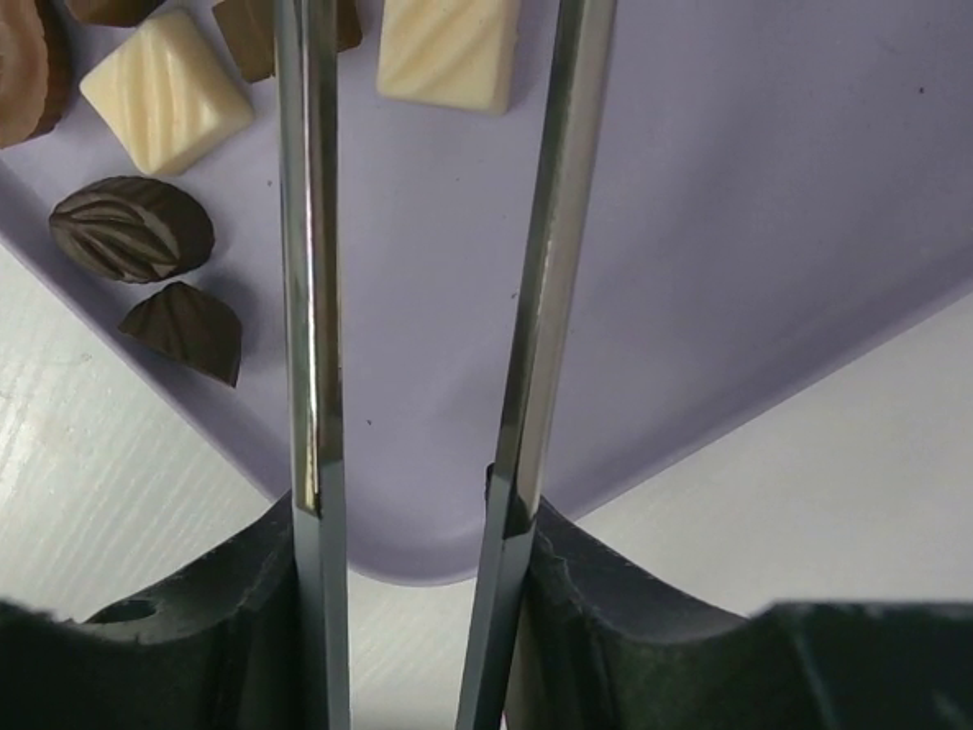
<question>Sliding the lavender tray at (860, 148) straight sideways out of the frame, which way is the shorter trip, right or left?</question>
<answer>right</answer>
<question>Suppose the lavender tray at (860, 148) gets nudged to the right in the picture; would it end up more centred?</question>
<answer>no</answer>
